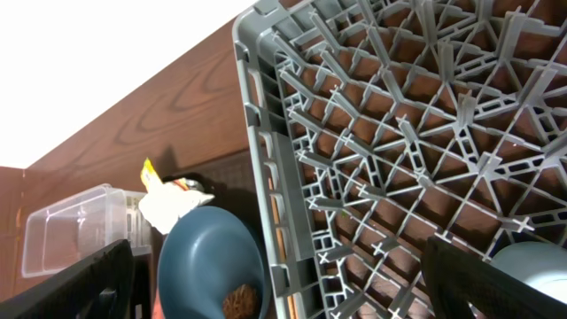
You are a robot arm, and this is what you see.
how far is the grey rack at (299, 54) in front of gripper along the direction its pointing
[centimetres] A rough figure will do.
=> ~35 cm
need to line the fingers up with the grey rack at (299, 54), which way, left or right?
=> Right
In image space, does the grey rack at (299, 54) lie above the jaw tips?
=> Yes
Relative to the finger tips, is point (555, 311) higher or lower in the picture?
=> Lower
